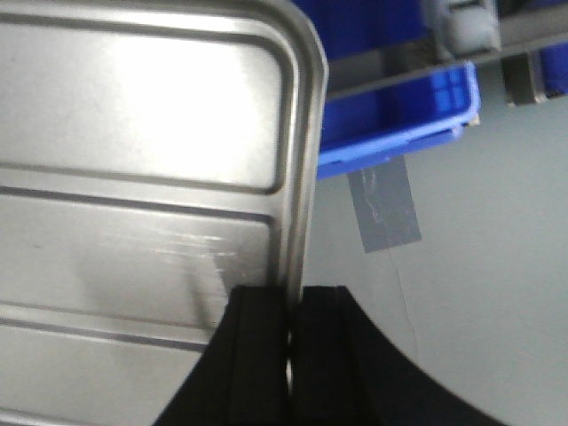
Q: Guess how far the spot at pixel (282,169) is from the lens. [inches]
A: I'd say 4.7 inches.
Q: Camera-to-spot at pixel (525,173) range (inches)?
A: 36.7 inches or so.
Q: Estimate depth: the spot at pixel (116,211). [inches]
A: That's 5.0 inches.
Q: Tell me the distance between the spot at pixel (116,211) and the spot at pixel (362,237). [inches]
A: My estimate is 33.8 inches.
